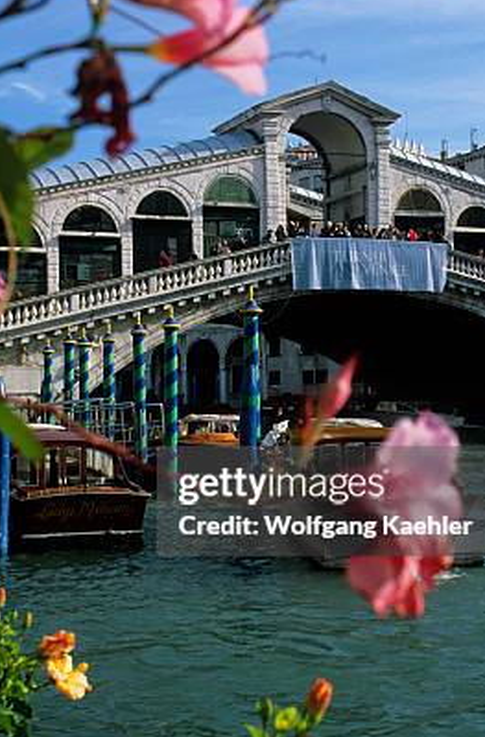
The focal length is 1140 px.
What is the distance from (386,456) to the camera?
0.91 metres

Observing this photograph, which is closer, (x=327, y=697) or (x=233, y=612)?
(x=327, y=697)

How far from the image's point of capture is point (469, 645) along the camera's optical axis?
781cm

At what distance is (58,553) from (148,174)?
1883 centimetres

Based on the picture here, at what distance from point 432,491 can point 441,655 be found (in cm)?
696

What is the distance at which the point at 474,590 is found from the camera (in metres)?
9.57

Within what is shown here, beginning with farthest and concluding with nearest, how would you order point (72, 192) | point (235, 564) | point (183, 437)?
point (72, 192), point (183, 437), point (235, 564)

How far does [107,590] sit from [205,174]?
2147 cm

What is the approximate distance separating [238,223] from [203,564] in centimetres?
2050

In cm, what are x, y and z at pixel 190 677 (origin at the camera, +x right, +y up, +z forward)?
(-32, -189, 711)

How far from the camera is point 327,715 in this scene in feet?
20.6

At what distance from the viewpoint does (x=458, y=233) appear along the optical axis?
33.4m

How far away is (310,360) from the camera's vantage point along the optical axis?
40426mm

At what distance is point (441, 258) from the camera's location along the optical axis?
28.0 m

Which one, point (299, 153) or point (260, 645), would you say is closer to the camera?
point (260, 645)

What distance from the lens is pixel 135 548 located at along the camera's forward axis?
12.3m

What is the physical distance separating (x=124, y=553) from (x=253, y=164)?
66.7 ft

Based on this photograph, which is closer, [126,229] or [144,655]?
[144,655]

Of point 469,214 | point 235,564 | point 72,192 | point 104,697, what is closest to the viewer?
point 104,697

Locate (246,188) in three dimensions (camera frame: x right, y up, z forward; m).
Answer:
(0.10, 4.89, 30.92)

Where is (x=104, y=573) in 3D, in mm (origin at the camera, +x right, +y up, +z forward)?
(-1308, -1941, 10935)

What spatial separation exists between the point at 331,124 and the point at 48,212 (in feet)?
29.3

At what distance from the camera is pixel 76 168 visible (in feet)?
95.8
